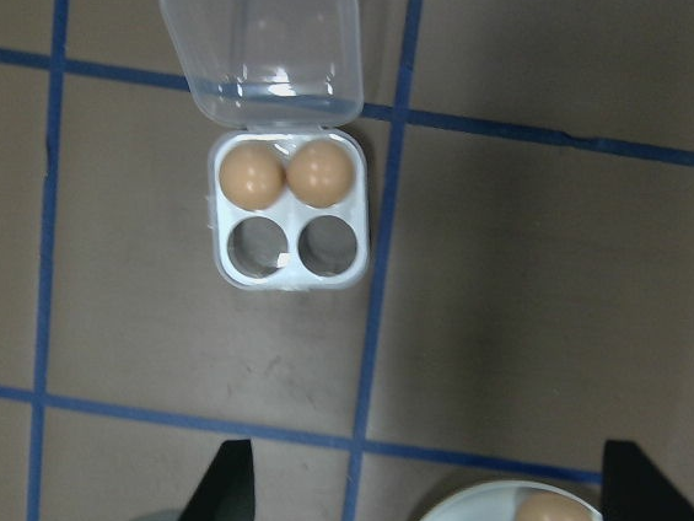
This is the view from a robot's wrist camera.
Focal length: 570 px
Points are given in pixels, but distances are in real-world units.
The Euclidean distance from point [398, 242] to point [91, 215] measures 8.6 inches.
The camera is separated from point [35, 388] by 17.0 inches.
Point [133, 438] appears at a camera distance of 17.0 inches.
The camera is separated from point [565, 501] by 15.3 inches.
